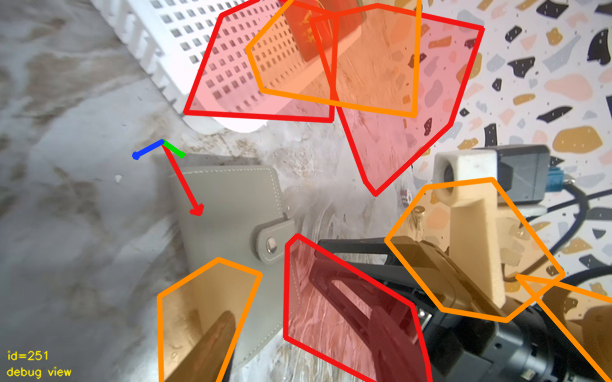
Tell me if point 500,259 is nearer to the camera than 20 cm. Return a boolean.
True
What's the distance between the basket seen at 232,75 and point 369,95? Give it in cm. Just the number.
29.3
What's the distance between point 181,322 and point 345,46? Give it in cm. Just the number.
25.5
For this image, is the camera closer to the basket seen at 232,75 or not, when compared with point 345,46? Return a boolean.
True
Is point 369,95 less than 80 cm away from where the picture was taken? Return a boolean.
True
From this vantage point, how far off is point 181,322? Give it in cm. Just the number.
11.2
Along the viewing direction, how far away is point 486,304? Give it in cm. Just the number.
12.0
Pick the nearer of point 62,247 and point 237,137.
point 62,247
